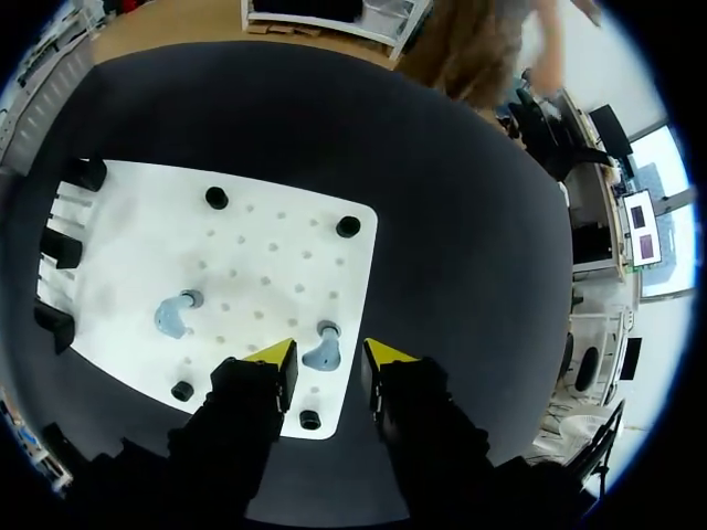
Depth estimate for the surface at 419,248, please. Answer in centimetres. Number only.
16.0
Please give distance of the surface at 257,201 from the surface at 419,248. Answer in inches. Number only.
4.5
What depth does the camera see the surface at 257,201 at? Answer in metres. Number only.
0.134
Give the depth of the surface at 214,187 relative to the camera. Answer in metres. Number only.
0.117
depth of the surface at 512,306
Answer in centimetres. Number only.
18.0
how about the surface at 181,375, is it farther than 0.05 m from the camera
Yes
